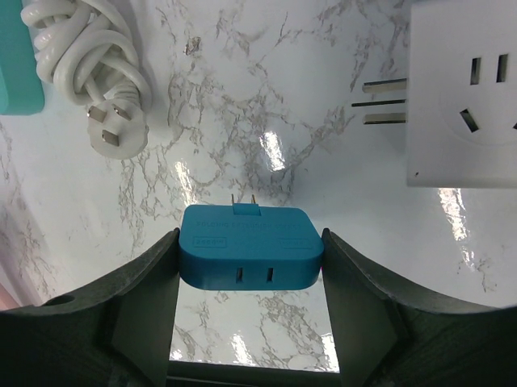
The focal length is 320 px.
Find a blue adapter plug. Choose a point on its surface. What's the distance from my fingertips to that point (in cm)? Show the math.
Where the fingertips would meet: pixel (252, 238), depth ≈ 14.9 cm
Blue adapter plug: pixel (239, 246), depth ≈ 12.6 cm
Ahead = object depth - fingertip depth = 12.6 - 14.9 = -2.3 cm
Right of the fingertips ≈ -0.5 cm
Down from the fingertips ≈ 0.0 cm
Total distance = √(ahead² + right² + down²) = √((-2.3)² + (-0.5)² + 0.0²) = 2.4 cm
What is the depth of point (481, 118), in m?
0.092
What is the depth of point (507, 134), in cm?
9.0
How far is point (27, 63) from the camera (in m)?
0.237
